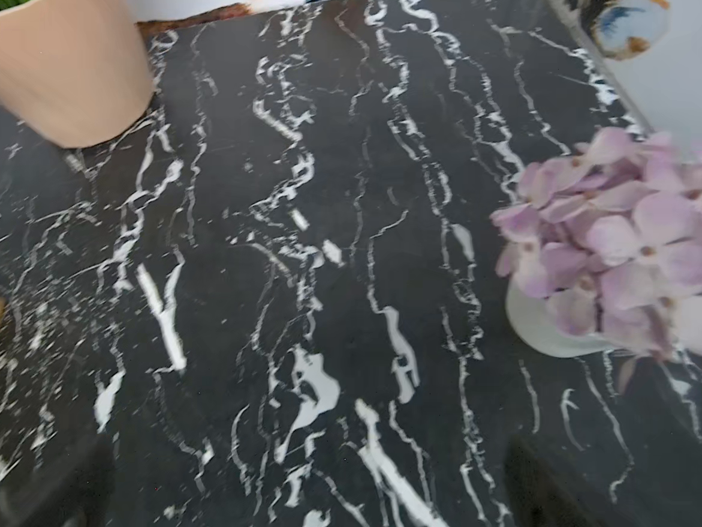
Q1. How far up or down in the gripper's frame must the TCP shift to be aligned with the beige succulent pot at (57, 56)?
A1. Up: 6.0 cm

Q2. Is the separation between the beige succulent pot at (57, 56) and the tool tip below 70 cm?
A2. Yes

